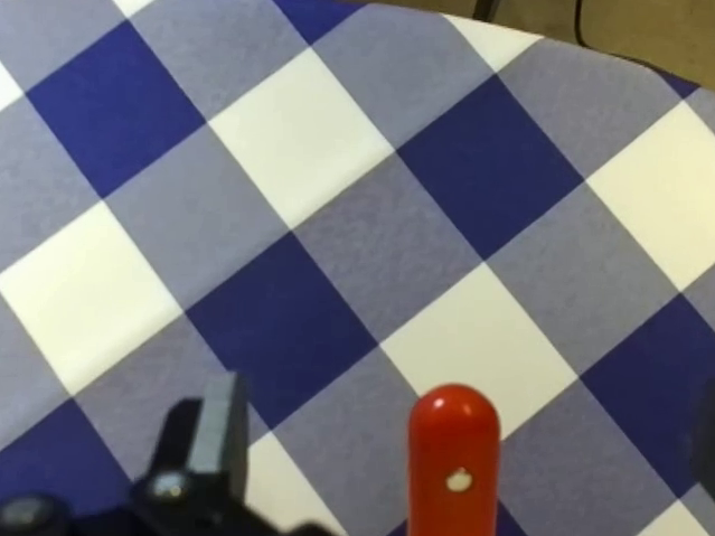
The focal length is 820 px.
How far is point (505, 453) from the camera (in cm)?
23.8
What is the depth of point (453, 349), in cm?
24.3
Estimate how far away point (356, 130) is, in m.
0.255
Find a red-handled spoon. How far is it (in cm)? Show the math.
Location: (454, 499)
Opposite edges: (408, 490), (497, 491)
Apparent size = sqrt((497 - 408)^2 + (491 - 490)^2) = 89 px
Real size ≈ 1.7 cm
Depth = focal length * real size / apparent size = 820 * 1.7 / 89 = 15.7 cm
